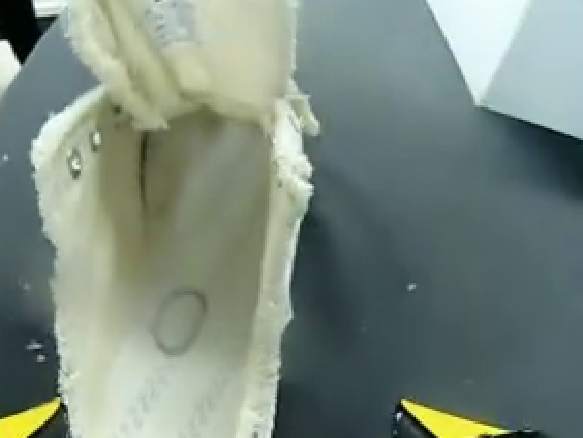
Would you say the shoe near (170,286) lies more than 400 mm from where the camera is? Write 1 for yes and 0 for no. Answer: 0
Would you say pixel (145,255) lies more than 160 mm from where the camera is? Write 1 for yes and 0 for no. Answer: 1
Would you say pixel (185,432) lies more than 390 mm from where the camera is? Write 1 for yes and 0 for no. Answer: 0
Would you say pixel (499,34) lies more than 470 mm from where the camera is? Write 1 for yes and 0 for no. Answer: 0
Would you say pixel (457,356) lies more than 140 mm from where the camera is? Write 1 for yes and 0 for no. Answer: 1
